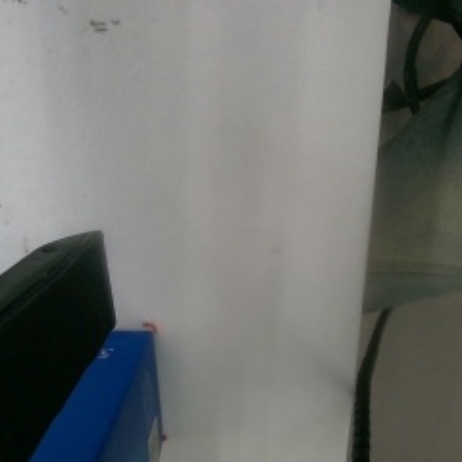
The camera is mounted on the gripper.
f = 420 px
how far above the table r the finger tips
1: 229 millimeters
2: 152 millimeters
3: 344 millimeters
2: 152 millimeters
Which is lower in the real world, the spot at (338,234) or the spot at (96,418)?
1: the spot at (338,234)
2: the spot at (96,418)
1: the spot at (338,234)
